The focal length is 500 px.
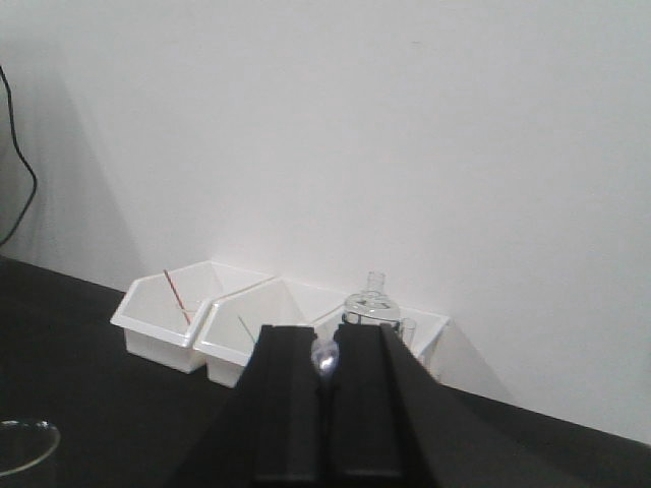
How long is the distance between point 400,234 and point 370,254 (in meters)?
0.063

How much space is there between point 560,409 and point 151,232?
81.9 cm

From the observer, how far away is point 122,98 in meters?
1.045

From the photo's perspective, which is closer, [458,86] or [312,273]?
[458,86]

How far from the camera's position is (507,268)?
74.8 centimetres

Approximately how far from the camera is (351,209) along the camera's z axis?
2.786 ft

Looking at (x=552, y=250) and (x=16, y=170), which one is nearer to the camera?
(x=552, y=250)

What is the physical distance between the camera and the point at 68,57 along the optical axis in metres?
1.098

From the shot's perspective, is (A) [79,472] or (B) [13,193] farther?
(B) [13,193]

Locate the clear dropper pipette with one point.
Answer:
(322, 358)

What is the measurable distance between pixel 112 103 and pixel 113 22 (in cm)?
16.0

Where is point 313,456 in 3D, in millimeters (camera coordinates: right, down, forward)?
(-2, 34, 76)

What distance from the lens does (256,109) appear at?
35.74 inches

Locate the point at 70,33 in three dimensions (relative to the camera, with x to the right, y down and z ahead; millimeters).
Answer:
(-551, -422, 1085)

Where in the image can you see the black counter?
(71, 347)

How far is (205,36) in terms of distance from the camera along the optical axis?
937 mm

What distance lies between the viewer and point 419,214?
798mm

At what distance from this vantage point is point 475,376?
78.6cm

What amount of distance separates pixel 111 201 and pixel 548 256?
0.877m
